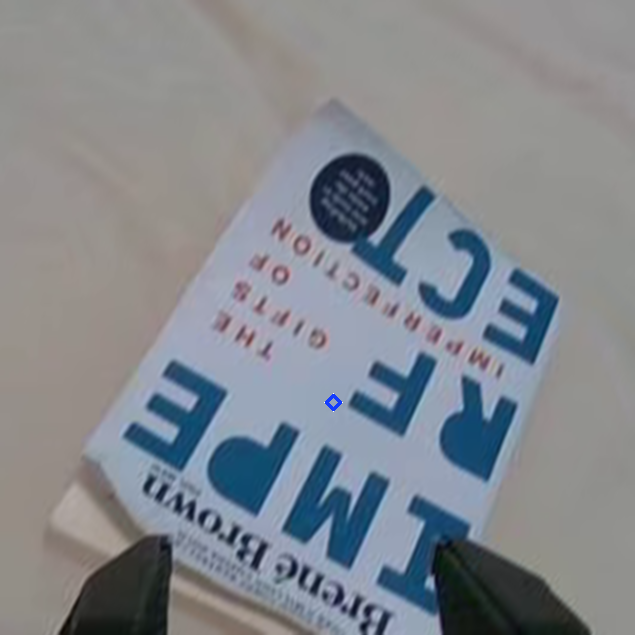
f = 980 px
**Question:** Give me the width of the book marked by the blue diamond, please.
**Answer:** 139 mm

